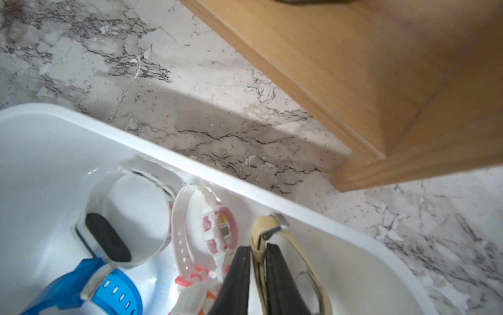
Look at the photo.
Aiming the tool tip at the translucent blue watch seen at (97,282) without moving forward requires 3.5in left and 0.7in down.
